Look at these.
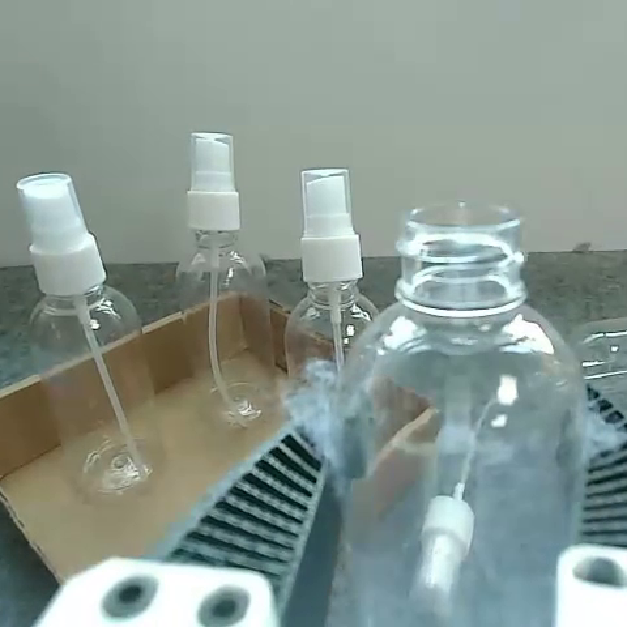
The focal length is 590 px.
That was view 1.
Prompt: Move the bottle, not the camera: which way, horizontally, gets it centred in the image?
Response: right

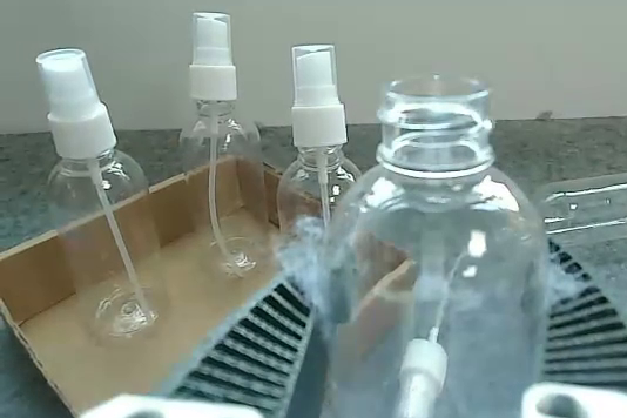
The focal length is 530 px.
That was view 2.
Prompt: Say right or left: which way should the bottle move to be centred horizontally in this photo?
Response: right

